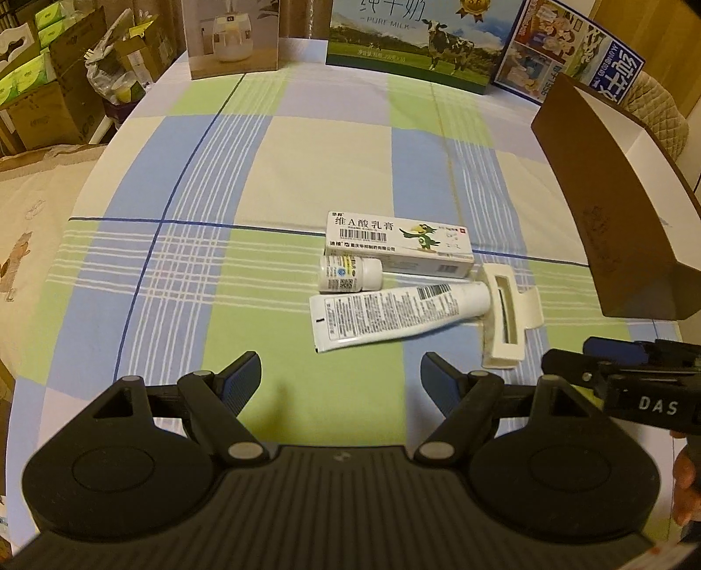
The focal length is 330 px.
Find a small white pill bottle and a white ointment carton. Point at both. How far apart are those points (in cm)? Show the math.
Small white pill bottle: at (348, 273), depth ≈ 24.1 cm
White ointment carton: at (398, 241), depth ≈ 25.9 cm
Offset in the image plane ≈ 4.9 cm
Depth offset = 25.9 - 24.1 = 1.8 cm
Distance = √(offset in the image plane² + depth offset²) = √(4.9² + 1.8²) = 5.2 cm
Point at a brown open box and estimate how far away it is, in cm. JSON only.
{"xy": [614, 210], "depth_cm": 26.5}
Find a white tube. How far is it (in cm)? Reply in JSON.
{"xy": [394, 314], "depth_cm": 24.4}
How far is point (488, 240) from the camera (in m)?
0.303
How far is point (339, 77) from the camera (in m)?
0.419
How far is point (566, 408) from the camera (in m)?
0.073
